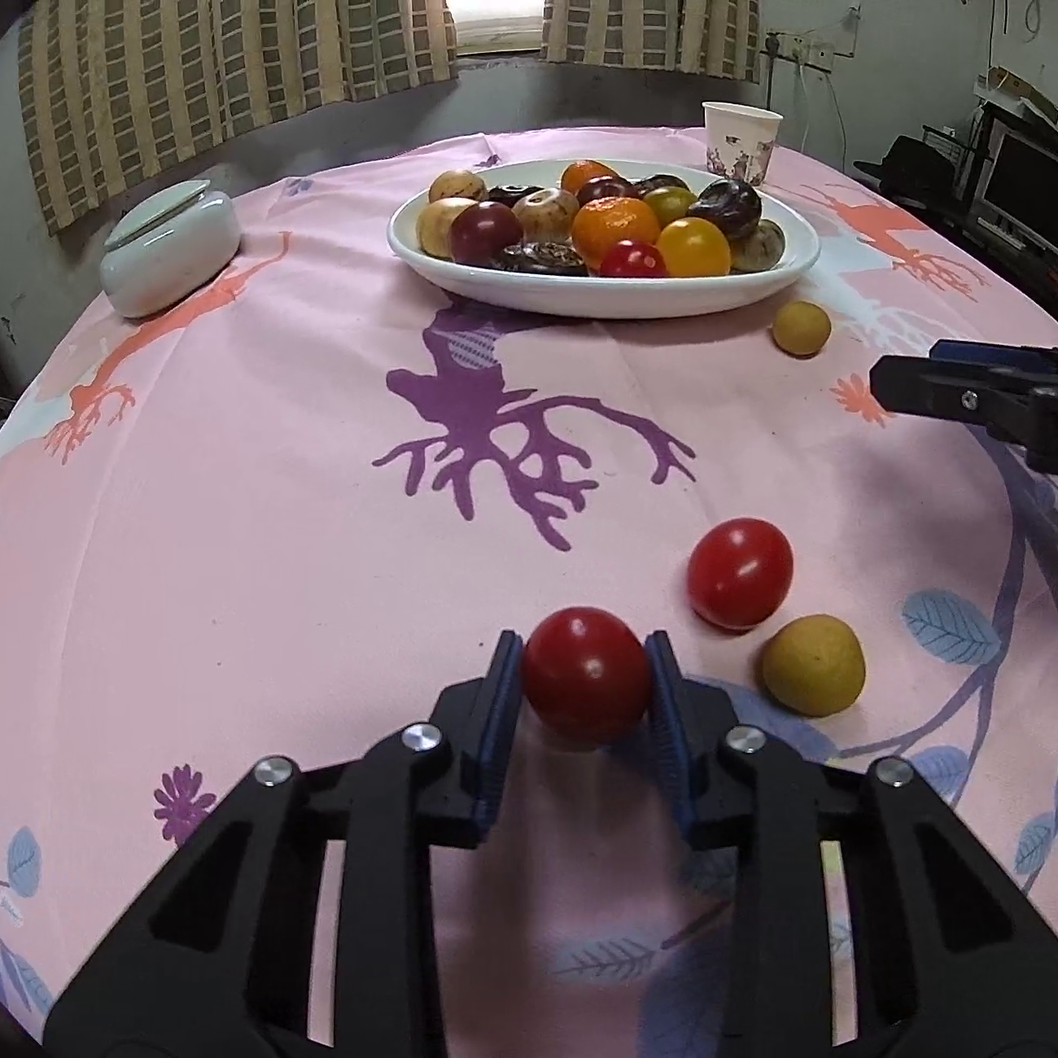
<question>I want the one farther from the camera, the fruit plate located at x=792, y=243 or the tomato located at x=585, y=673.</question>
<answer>fruit plate</answer>
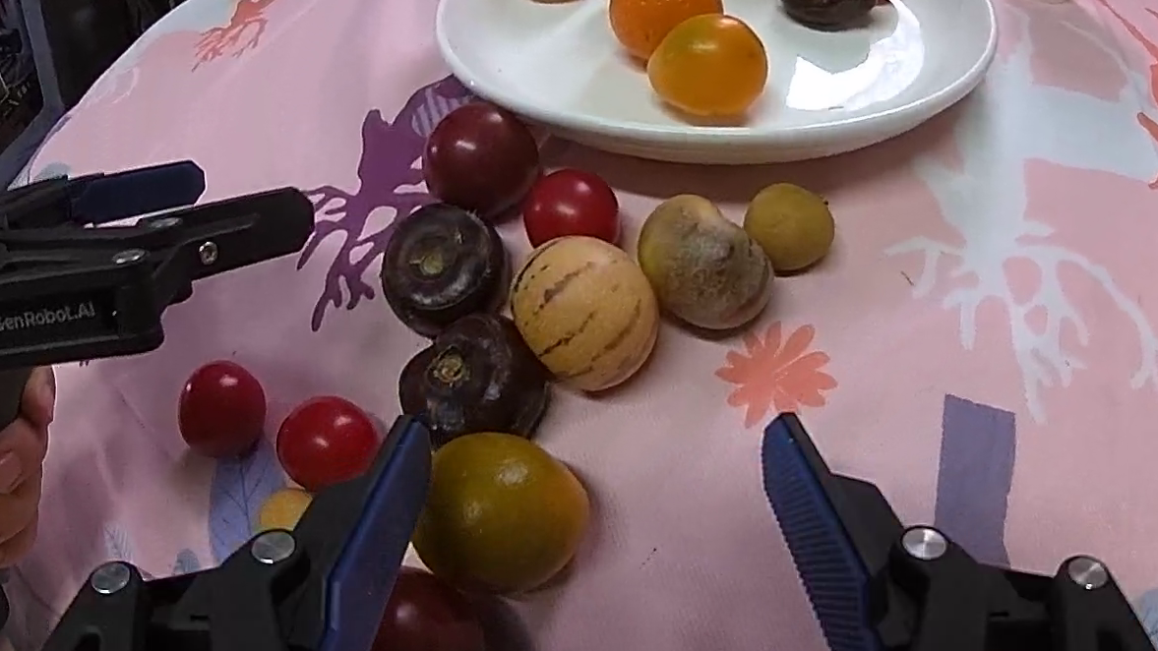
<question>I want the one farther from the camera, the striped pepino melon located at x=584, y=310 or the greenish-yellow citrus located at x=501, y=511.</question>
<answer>striped pepino melon</answer>
